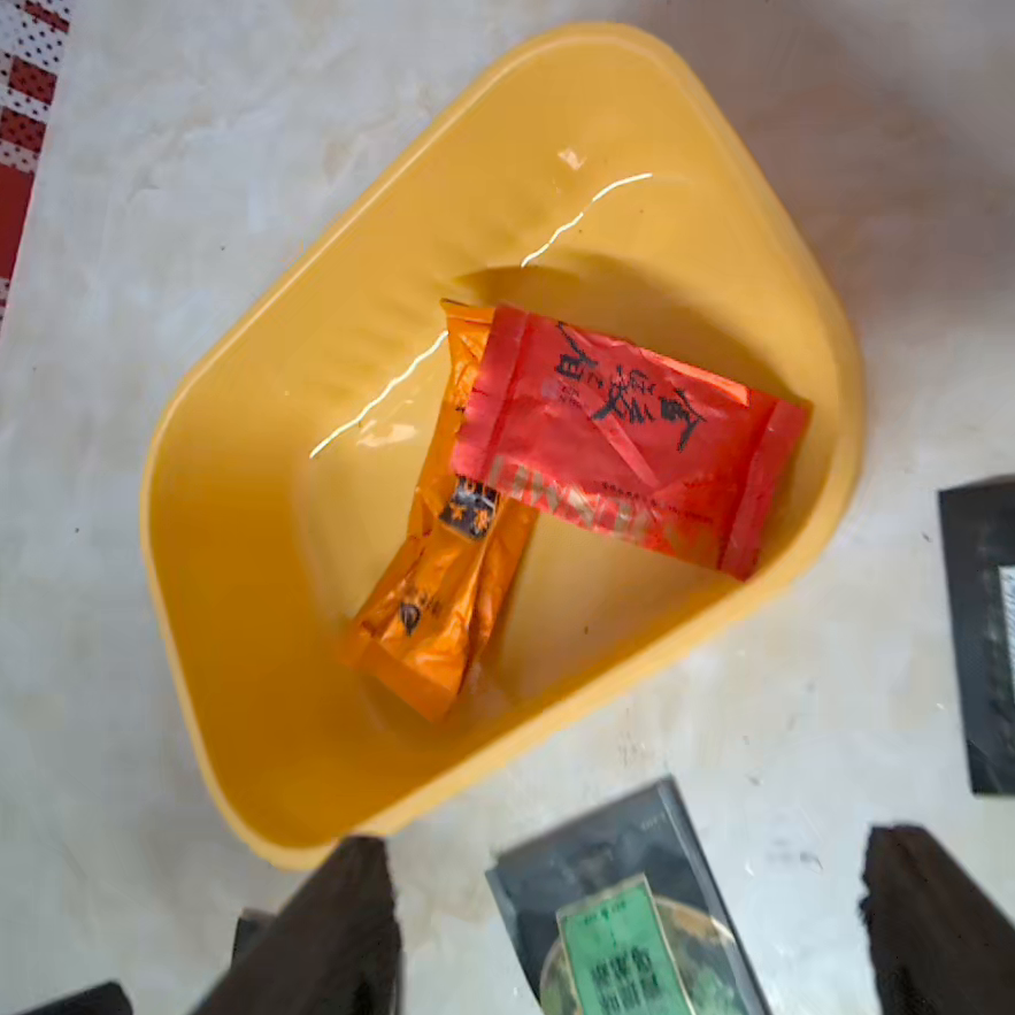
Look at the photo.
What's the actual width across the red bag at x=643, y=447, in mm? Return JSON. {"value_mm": 54}
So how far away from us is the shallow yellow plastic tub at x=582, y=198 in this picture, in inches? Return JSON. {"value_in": 10.9}
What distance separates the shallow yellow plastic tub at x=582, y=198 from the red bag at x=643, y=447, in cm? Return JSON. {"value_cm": 9.3}
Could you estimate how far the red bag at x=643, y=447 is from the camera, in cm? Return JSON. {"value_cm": 23.9}
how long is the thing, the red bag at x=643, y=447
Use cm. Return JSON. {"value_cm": 10.2}
